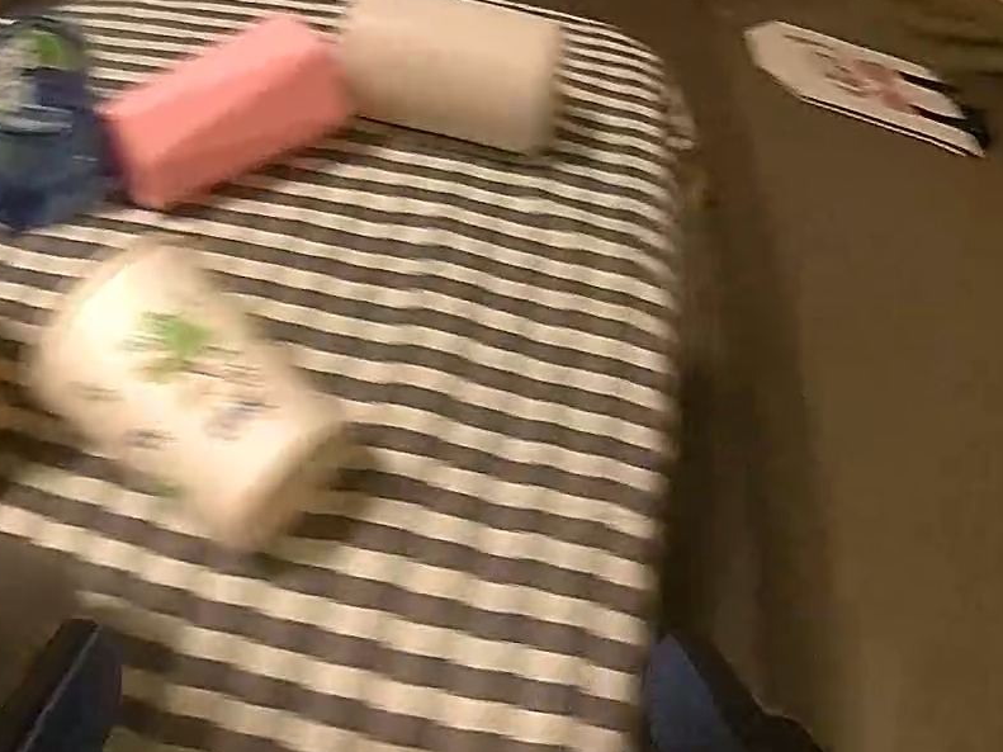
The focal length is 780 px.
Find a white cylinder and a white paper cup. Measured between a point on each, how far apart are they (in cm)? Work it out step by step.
White cylinder: pixel (446, 64), depth ≈ 32.4 cm
White paper cup: pixel (150, 362), depth ≈ 20.8 cm
Offset in the image plane ≈ 17.0 cm
Depth offset = 32.4 − 20.8 = 11.6 cm
Total distance = √(offset in the image plane² + depth offset²) = √(17.0² + 11.6²) = 20.6 cm
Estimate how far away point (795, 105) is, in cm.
80.2
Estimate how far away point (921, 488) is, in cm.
51.3
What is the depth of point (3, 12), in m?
1.465
